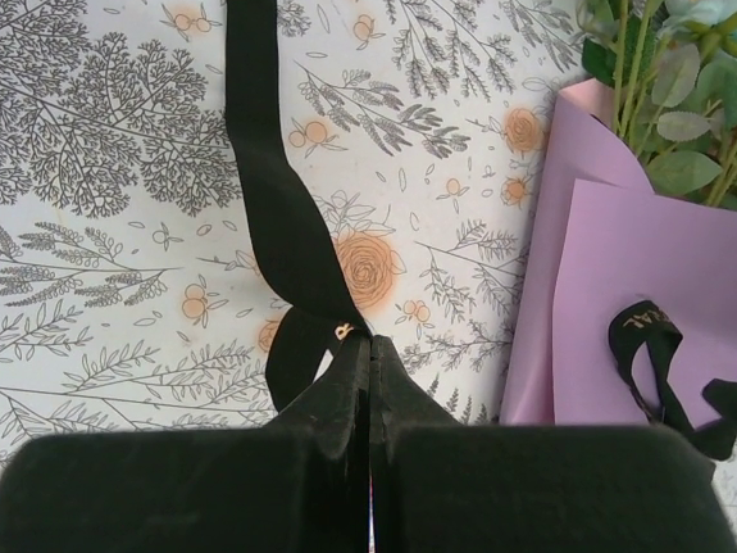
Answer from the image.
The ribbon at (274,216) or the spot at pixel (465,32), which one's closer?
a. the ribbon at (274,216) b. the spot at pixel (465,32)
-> a. the ribbon at (274,216)
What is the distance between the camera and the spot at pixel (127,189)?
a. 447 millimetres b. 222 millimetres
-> b. 222 millimetres
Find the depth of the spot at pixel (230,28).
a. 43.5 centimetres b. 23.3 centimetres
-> b. 23.3 centimetres
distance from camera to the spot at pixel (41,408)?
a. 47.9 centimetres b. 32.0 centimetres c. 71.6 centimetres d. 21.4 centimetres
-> d. 21.4 centimetres
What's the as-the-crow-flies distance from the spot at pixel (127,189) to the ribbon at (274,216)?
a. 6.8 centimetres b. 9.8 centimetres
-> a. 6.8 centimetres
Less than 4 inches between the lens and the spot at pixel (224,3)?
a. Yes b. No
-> b. No
